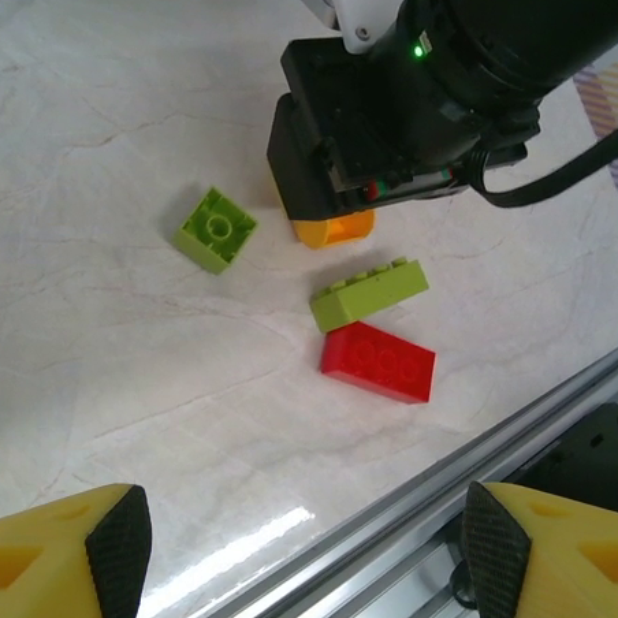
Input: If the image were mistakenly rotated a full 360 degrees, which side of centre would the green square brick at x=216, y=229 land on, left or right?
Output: left
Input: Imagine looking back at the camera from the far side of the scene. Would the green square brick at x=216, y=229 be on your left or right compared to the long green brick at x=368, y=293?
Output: right
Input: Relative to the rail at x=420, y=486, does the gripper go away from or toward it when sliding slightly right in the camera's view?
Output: toward
